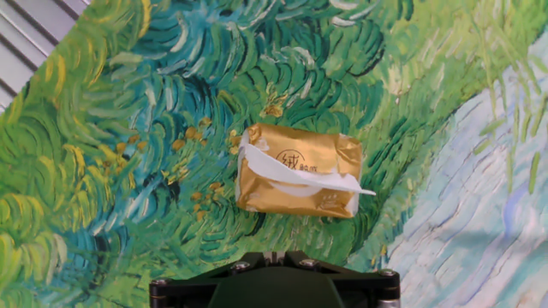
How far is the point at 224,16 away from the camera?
47.1 cm

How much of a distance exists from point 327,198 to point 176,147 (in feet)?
0.619

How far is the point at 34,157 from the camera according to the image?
1.494ft

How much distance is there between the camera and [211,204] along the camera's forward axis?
462 millimetres

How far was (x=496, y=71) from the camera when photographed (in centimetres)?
48.1

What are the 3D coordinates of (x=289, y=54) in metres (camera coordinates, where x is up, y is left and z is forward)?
(0.129, -0.015, 0.473)

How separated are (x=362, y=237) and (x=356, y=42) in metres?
0.238

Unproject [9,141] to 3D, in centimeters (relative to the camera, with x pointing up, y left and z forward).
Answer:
(2.1, 31.4, 45.5)

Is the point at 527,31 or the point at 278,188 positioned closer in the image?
the point at 278,188

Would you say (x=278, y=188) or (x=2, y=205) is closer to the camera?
(x=278, y=188)

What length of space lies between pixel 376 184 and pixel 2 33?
48.4 cm

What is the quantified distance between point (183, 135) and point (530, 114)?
42.7cm

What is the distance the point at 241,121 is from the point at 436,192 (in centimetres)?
25.2

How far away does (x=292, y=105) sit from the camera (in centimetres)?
47.0

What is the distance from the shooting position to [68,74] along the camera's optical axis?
1.513 ft

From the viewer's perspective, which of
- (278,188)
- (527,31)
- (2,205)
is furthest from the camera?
(527,31)

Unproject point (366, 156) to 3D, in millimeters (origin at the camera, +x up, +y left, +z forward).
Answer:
(4, -108, 471)

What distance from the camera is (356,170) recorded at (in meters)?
0.418

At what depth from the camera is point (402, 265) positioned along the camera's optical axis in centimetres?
46.7

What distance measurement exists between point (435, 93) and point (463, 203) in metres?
0.138

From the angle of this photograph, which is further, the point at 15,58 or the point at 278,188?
the point at 15,58

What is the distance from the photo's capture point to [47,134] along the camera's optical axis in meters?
0.457

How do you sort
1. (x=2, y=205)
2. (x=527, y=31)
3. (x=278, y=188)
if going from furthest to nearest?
(x=527, y=31)
(x=2, y=205)
(x=278, y=188)
